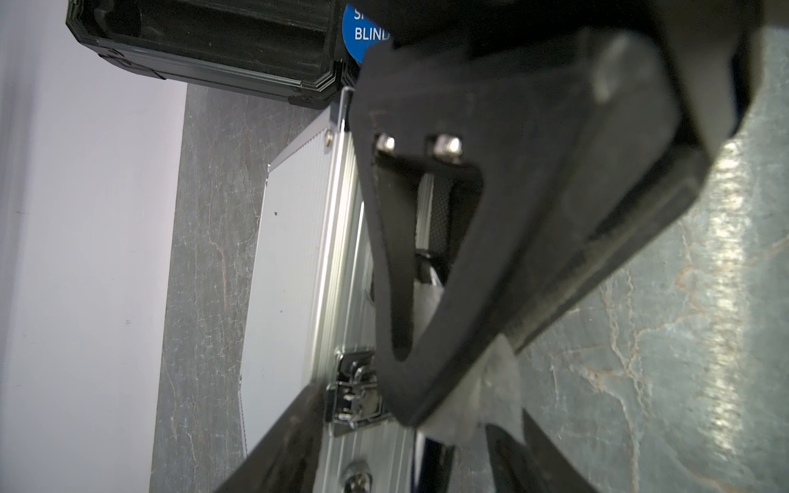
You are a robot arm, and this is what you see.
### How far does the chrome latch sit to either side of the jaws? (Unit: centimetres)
1.4 centimeters left

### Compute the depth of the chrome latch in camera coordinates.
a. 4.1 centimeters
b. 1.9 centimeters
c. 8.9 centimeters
c

